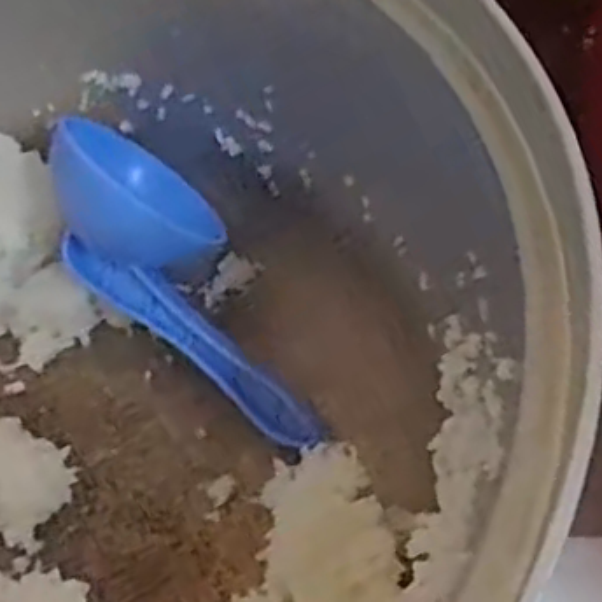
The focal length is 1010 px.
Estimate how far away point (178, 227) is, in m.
0.481
